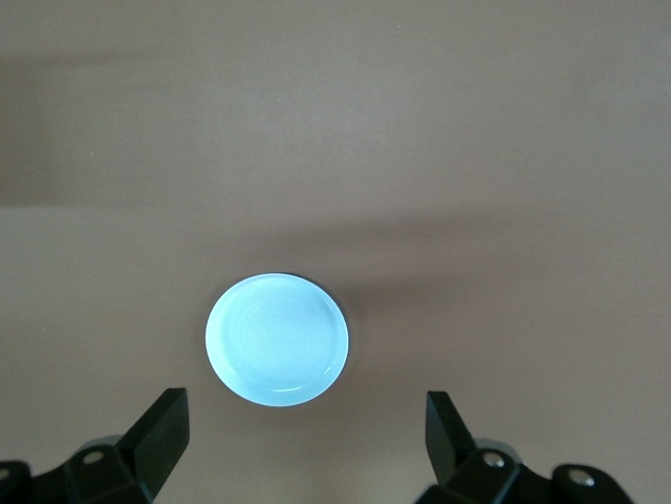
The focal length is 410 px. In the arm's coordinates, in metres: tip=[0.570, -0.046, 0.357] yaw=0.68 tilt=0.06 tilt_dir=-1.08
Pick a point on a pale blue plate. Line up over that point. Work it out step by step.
Pale blue plate: at (276, 331)
Where the gripper would land: (330, 250)
Gap right in the picture ≈ -0.074 m
Gap up in the picture ≈ -0.109 m
Picture right, in the arm's axes = (cos(yaw), sin(yaw)) = (cos(0.68), sin(0.68)) = (0.778, 0.629)
Picture up, in the arm's axes = (-sin(yaw), cos(yaw)) = (-0.629, 0.778)
Move = gap right · picture right + gap up · picture up = -0.074 · (0.778, 0.629) + (-0.109) · (-0.629, 0.778) = (0.011, -0.131) m
Goal = tip + move = (0.570, -0.046) + (0.011, -0.131) = (0.581, -0.177) m
Length of the move = √(0.011² + (-0.131)²) = 0.131 m
Already lined up (within 0.02 m)? 0.131 ≥ 0.02, so no
